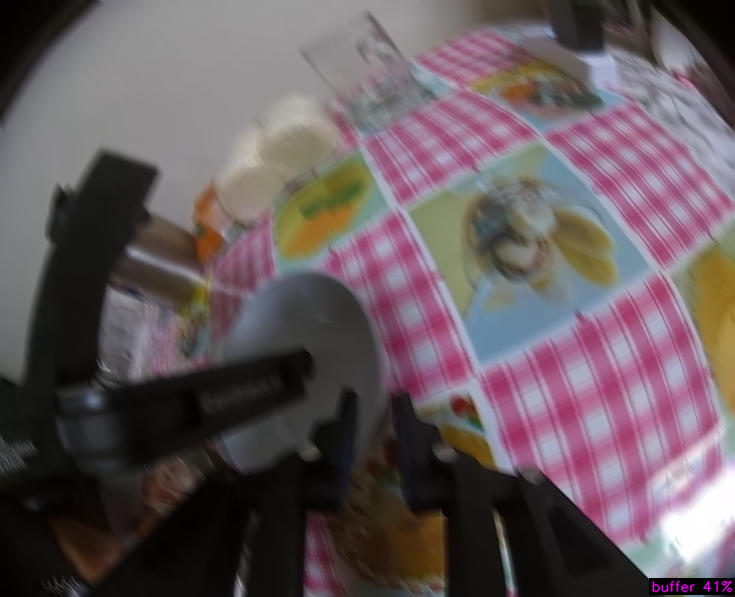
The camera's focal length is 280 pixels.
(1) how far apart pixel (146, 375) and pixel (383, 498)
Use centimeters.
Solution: 50
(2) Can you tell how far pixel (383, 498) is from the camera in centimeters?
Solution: 14
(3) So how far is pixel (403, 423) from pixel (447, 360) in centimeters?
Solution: 6
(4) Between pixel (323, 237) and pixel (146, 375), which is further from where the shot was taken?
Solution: pixel (146, 375)
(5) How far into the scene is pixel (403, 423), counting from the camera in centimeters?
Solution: 10
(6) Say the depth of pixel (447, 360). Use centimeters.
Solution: 14
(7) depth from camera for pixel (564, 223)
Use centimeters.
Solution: 12
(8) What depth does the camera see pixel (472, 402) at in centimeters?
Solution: 13
